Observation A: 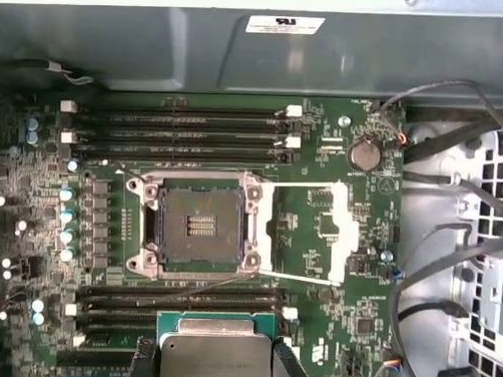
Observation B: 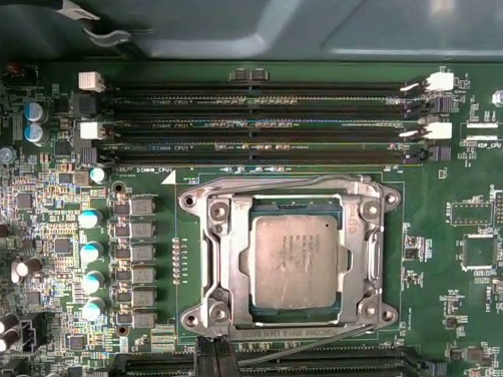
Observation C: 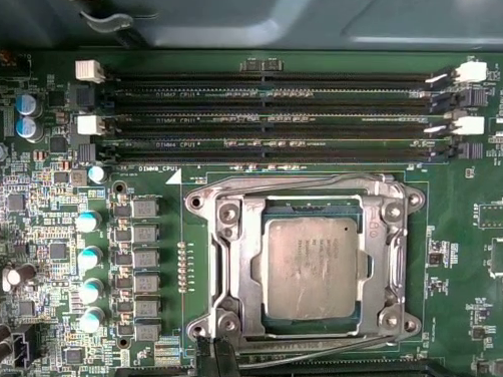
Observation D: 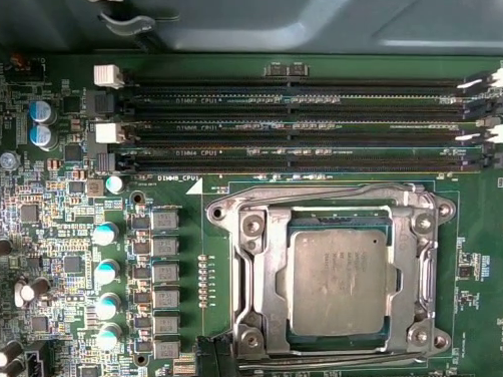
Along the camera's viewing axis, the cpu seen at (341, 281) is 0.16m out.
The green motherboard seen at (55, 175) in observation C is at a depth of 0.17m.
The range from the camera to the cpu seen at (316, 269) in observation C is 0.17m.
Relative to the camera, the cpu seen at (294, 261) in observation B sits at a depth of 0.18m.
